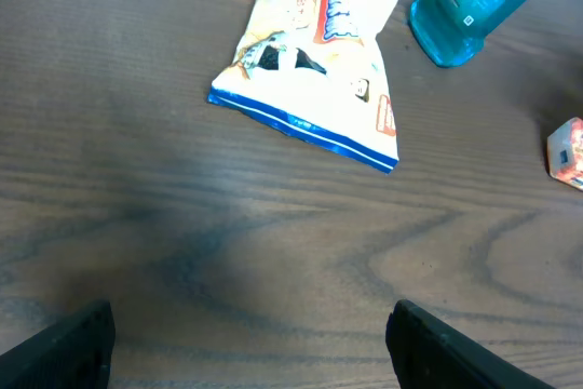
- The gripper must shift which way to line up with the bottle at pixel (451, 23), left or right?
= right
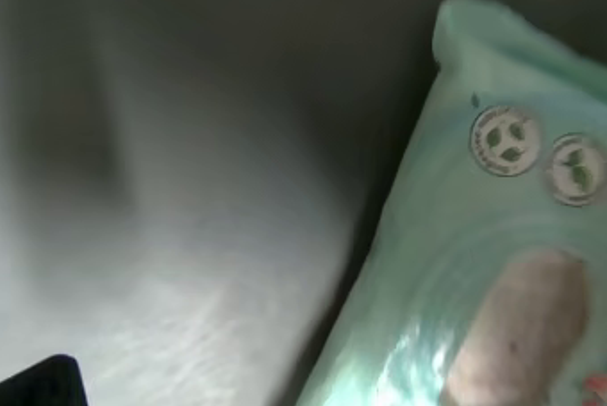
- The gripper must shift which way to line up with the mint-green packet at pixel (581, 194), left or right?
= right
